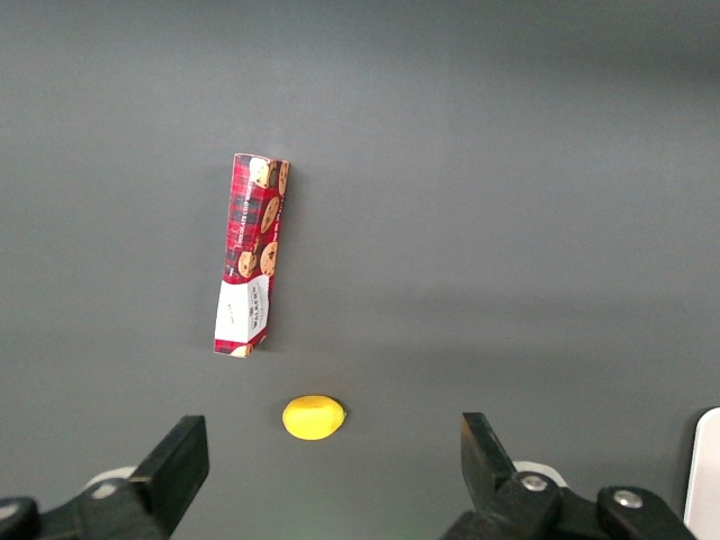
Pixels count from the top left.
**Question:** distance camera the fruit
In cm, please.
**Answer:** 56.2 cm or so.

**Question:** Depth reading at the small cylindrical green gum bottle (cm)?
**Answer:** No small cylindrical green gum bottle in view, so I can't say.

**Question:** Can you measure the spot at pixel <122, 21> to the spot at pixel <188, 521> (cm)?
**Answer:** My estimate is 68.9 cm.

